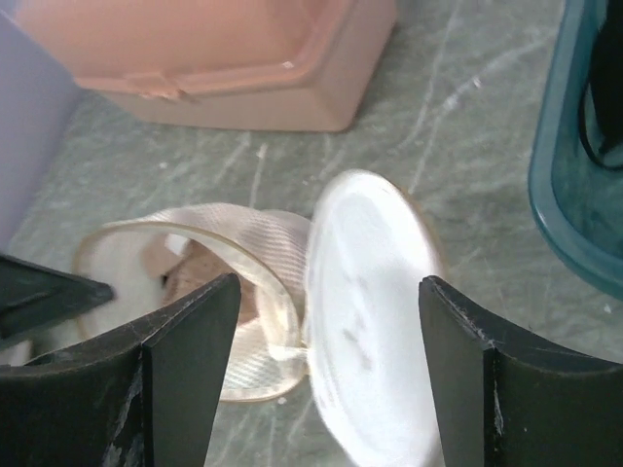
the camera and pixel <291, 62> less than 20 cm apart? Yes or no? no
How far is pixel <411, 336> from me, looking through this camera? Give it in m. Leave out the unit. 0.189
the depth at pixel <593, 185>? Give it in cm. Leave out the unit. 31.1
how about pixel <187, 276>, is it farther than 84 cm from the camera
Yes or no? no
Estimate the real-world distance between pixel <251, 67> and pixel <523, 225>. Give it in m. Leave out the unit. 0.287
